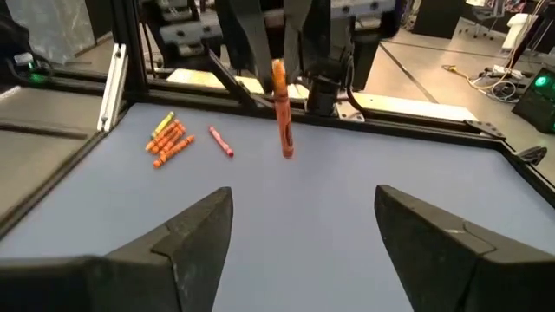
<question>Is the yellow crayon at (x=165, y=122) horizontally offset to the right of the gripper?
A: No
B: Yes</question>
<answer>A</answer>
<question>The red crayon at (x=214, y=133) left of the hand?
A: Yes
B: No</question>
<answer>A</answer>
